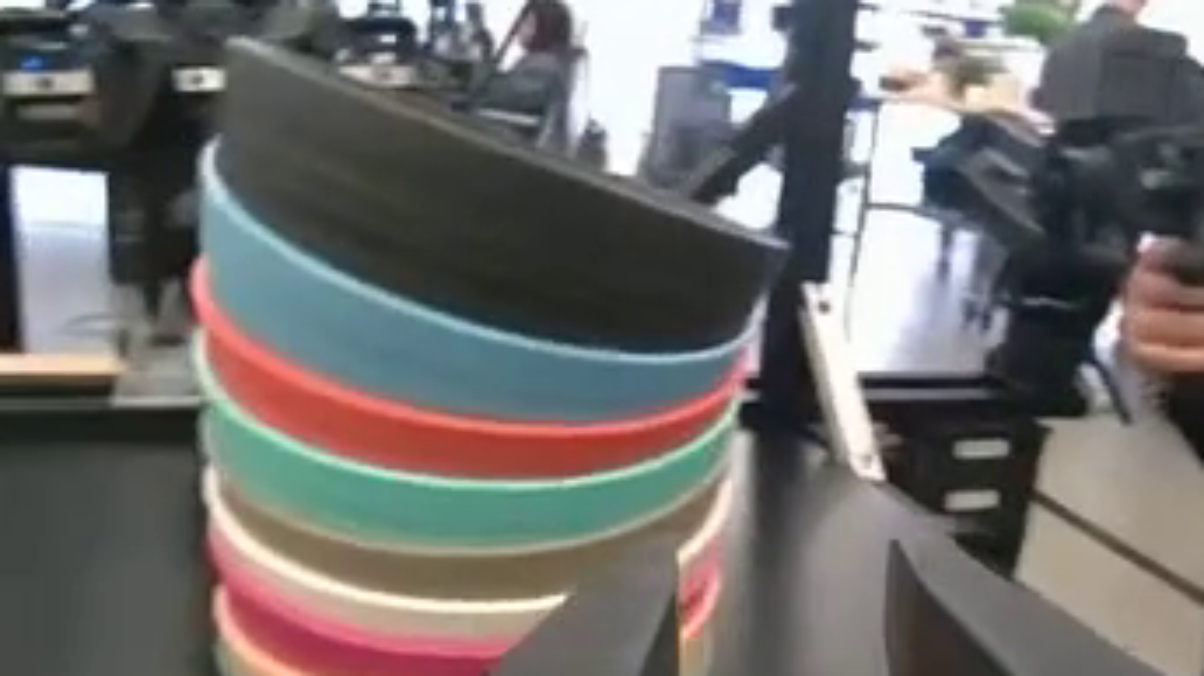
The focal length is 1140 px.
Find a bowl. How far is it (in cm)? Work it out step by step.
Pixel: (477, 225)
Edge pixels: (222, 126), (743, 324)
Span in pixels = √((743 − 222)² + (324 − 126)²) = 557 px
Real span ≈ 13.2 cm
Depth = focal length × real span ÷ span in pixels = 1140 × 13.2 ÷ 557 = 27.0 cm
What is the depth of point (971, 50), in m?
4.858
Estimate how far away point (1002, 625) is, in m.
0.084
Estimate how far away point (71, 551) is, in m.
0.520
